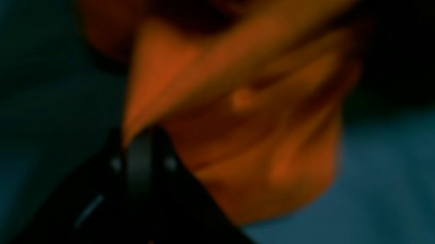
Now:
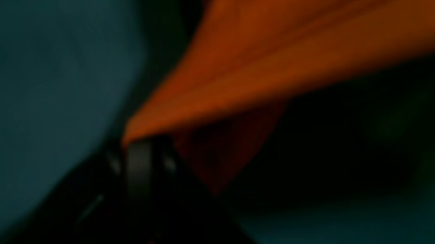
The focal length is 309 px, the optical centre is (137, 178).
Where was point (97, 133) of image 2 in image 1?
out of view
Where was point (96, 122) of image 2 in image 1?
out of view
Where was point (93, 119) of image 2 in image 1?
out of view
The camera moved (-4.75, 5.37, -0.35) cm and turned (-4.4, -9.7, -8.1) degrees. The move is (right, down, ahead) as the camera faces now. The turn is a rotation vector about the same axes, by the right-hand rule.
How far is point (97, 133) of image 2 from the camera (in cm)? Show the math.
Match in image 1: out of view, so can't triangulate
Depth by eye ≈ 16.3 cm
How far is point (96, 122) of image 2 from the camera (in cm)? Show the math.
Match in image 1: out of view, so can't triangulate
Depth by eye ≈ 16.3 cm
